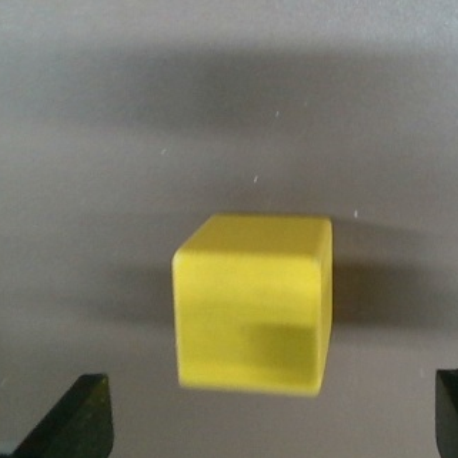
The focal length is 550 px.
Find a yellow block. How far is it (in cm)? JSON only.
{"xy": [251, 273], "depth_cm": 18.2}
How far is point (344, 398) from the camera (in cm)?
24.2
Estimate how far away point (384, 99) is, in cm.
21.3
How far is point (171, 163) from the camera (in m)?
0.229
